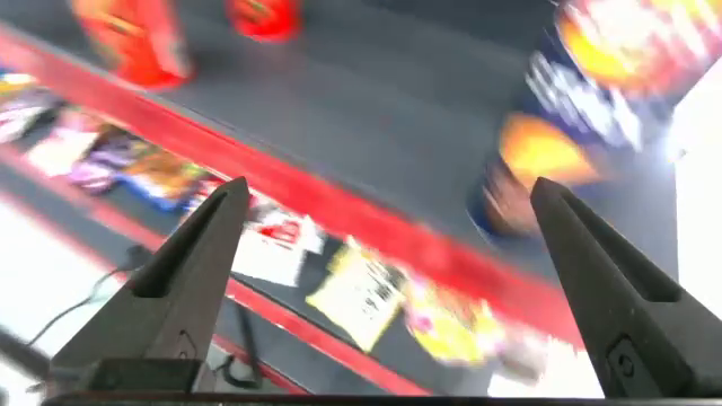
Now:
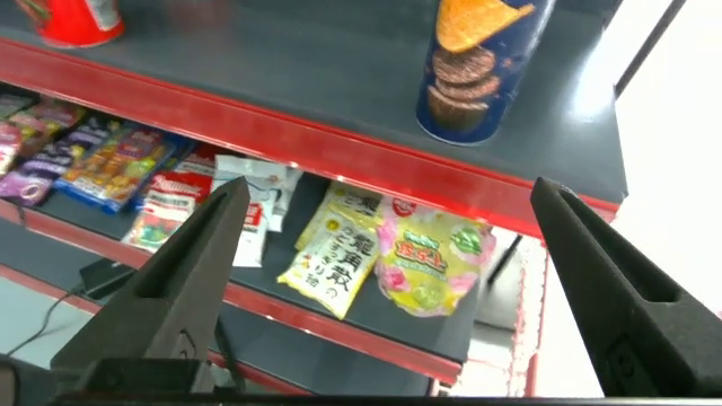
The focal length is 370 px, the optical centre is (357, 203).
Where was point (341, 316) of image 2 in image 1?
[366, 349]
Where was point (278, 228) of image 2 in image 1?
[316, 249]
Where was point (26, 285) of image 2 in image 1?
[83, 256]
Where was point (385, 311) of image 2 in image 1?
[409, 352]
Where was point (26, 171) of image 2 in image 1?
[95, 160]
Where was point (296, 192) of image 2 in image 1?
hidden
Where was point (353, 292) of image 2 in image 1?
[381, 328]
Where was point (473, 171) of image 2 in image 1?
[517, 275]
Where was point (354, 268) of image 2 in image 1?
[384, 302]
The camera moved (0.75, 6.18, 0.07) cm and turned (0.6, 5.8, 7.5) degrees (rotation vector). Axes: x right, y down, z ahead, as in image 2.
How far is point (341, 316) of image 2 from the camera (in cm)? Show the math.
Same point in image 1: (366, 349)
Lens distortion: small
Without the rotation = (366, 349) rotated by (-0.6, -5.8, -7.5) degrees = (348, 354)
Parallax in y = 354 − 316 = 38 px
Pixels from centre = 354 − 203 = 151 px
Depth = (focal length × move down − pixels from centre × move ahead) / parallax = (370 × 6.18 − 151 × 0.07) / 38 = (2286.6 − 10.57) / 38 = 2276.03 / 38 = 59.9 cm
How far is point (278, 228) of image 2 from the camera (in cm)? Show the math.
Same point in image 1: (316, 249)
Lens distortion: small
Without the rotation = (316, 249) rotated by (-0.6, -5.8, -7.5) degrees = (284, 261)
Parallax in y = 261 − 228 = 33 px
Pixels from centre = 261 − 203 = 58 px
Depth = (focal length × move down − pixels from centre × move ahead) / parallax = (370 × 6.18 − 58 × 0.07) / 33 = (2286.6 − 4.06) / 33 = 2282.54 / 33 = 69.2 cm
